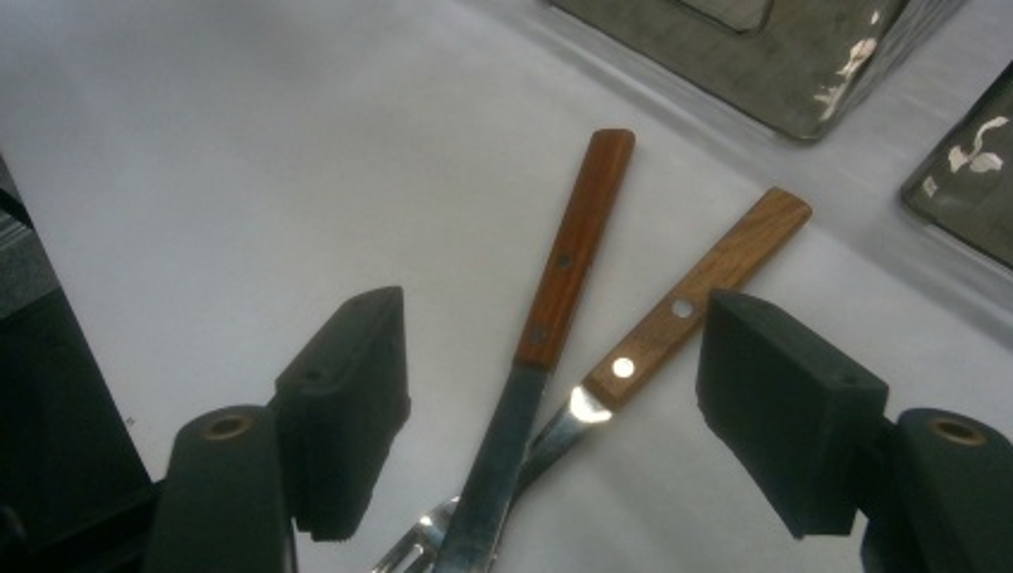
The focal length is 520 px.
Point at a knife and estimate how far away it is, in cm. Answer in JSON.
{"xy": [486, 495], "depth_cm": 14.1}
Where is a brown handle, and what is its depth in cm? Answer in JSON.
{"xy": [780, 213], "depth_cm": 17.1}
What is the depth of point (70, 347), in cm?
24.0
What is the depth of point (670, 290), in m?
0.162
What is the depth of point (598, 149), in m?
0.191
